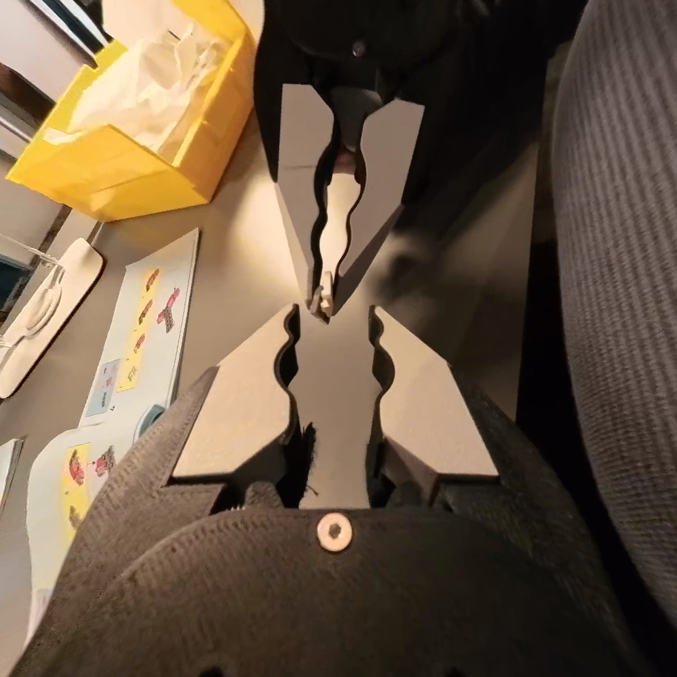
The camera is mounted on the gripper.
how far away is point (168, 534) from the camera in this shot
Measure in inches.
Answer: It's about 2.1 inches away.
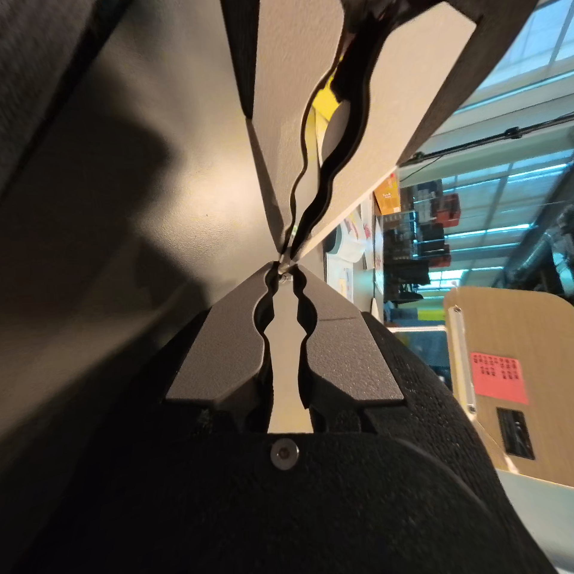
how far away is point (24, 23) from the camera in this shot
Measure in inches.
Answer: It's about 2.8 inches away.
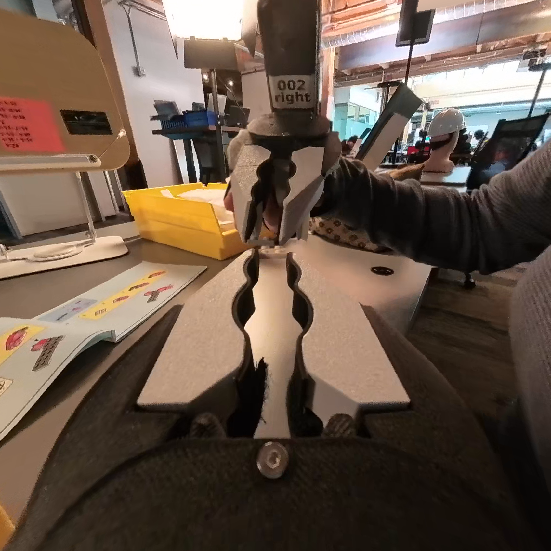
how far away is point (485, 333) from the camera in this shot
Measure in inches.
Answer: It's about 53.1 inches away.
